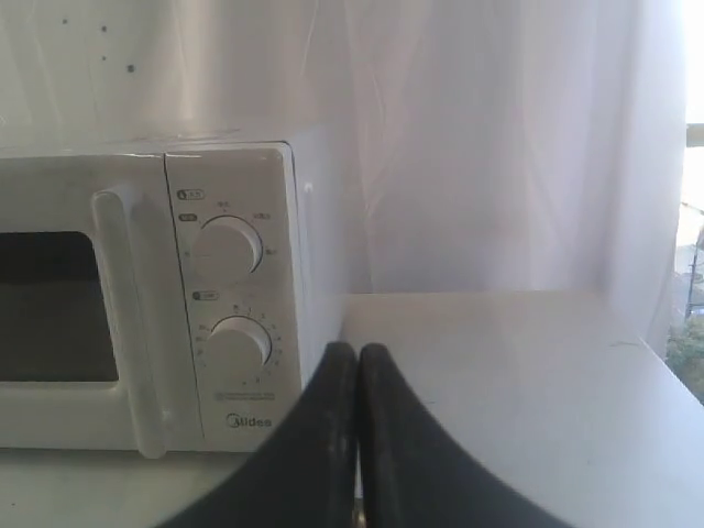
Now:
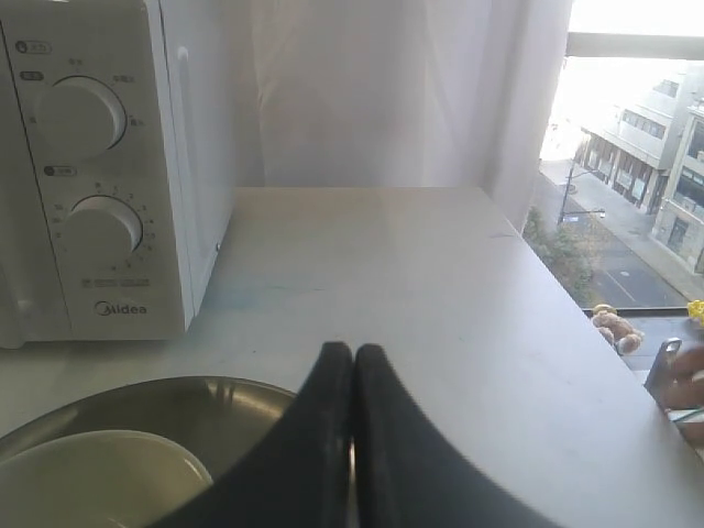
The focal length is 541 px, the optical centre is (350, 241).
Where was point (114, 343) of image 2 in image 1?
[241, 454]
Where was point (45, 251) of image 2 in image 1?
[188, 366]
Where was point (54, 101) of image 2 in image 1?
[205, 238]
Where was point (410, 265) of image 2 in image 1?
[526, 376]
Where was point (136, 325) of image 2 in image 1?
[262, 437]
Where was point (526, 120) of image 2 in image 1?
[640, 220]
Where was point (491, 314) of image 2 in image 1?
[621, 433]
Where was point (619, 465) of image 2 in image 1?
out of view
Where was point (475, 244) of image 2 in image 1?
[596, 353]
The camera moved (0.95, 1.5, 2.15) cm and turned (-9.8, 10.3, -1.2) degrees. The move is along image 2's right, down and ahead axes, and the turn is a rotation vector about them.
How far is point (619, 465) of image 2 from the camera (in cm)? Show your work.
Same point in image 1: out of view, so can't triangulate
Depth by eye ~ 32.4 cm
